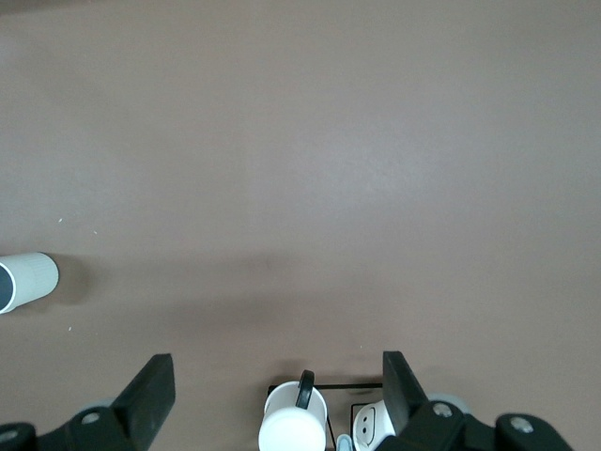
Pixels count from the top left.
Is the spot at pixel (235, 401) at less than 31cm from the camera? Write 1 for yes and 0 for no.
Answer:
0
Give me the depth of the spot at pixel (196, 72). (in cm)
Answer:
58.5cm
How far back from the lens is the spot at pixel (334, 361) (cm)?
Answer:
61.2cm
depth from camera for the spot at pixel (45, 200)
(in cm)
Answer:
60.4cm
